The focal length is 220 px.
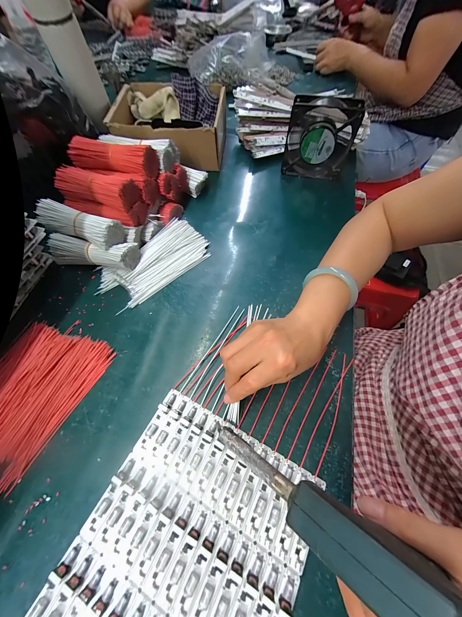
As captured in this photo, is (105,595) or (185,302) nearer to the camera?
(105,595)

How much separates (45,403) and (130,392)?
0.316 ft

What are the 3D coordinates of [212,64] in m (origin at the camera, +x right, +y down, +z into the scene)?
(-0.055, -0.747, 0.675)

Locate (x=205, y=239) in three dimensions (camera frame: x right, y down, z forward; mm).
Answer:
(-45, -120, 386)

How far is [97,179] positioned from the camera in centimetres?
33.5

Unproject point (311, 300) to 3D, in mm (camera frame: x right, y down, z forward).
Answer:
(97, -10, 266)

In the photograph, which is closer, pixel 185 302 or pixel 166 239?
pixel 185 302

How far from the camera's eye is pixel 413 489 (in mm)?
247

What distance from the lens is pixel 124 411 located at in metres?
0.26

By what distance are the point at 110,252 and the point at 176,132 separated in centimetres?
27.8

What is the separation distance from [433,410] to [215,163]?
1.770 ft

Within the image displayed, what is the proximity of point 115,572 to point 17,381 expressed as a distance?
0.22m

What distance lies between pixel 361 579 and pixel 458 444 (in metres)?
0.14

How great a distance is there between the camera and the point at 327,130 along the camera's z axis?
38.7cm

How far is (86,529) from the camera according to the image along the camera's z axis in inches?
8.24

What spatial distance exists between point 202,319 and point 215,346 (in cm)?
4.7

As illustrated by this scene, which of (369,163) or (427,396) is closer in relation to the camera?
(427,396)

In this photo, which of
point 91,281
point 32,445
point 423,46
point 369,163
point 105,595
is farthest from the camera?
point 369,163

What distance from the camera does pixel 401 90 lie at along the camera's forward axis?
0.64 m

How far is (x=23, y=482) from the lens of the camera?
0.23 meters

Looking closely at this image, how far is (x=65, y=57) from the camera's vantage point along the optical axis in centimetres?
39.1

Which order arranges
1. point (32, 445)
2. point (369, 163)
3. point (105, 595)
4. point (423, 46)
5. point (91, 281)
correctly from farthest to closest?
1. point (369, 163)
2. point (423, 46)
3. point (91, 281)
4. point (32, 445)
5. point (105, 595)

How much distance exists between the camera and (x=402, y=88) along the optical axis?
2.078 feet
